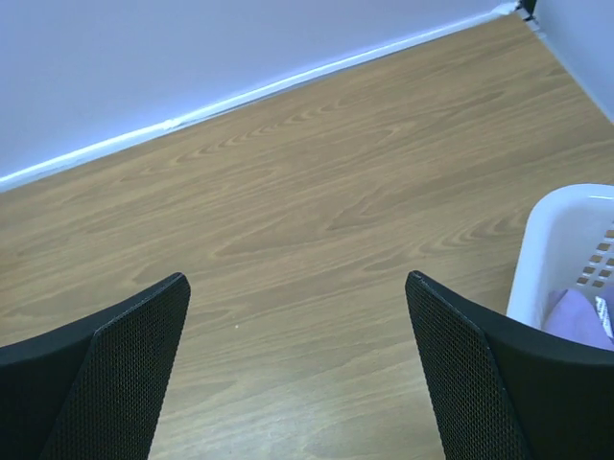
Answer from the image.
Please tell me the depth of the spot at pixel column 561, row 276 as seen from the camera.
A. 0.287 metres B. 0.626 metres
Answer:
A. 0.287 metres
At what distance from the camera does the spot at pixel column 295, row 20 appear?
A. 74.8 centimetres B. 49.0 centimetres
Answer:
B. 49.0 centimetres
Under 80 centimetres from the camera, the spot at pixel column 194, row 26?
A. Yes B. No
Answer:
A. Yes
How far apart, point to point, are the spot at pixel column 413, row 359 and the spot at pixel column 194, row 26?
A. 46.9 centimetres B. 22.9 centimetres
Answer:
A. 46.9 centimetres
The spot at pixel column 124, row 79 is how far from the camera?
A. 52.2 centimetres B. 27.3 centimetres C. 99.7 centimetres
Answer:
A. 52.2 centimetres
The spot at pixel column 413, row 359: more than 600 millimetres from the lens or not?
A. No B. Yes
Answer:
A. No
